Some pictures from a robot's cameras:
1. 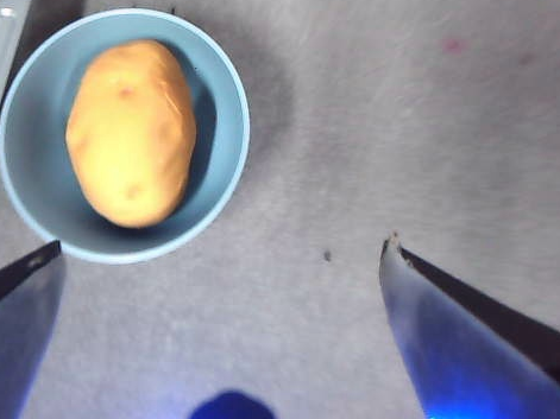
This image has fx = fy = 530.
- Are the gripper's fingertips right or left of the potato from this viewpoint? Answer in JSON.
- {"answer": "right"}
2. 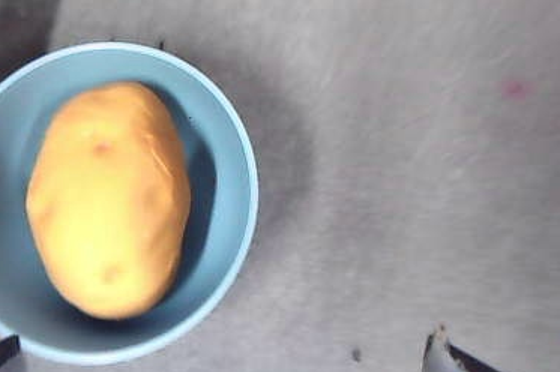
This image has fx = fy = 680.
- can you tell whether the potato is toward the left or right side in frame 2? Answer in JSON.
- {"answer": "left"}
